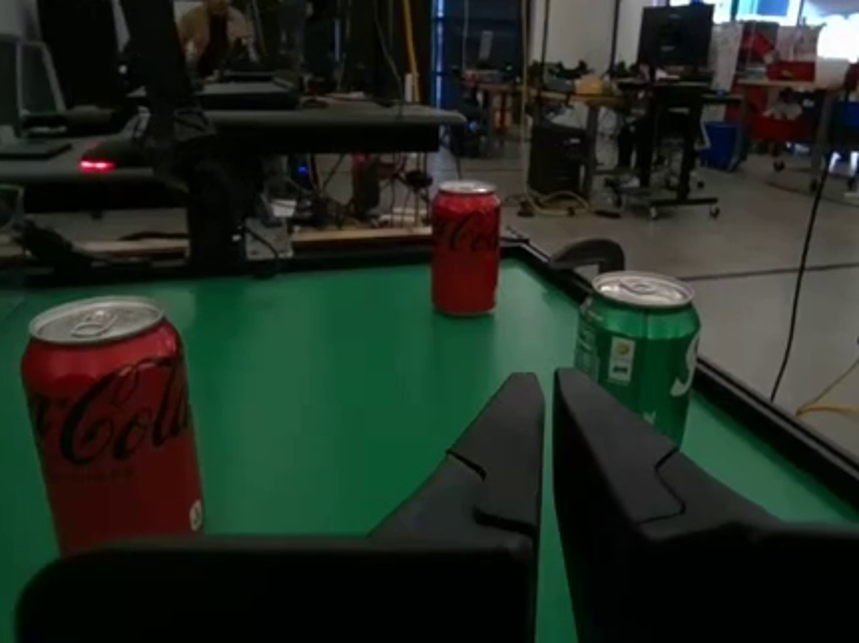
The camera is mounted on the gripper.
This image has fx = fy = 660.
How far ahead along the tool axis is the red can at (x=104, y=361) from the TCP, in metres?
About 0.136 metres.
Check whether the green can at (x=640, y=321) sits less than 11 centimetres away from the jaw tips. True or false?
False
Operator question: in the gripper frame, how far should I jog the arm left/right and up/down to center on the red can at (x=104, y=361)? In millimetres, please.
The gripper should go 155 millimetres left and 62 millimetres down.
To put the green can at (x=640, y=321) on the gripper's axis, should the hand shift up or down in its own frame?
It's down in the gripper's frame.
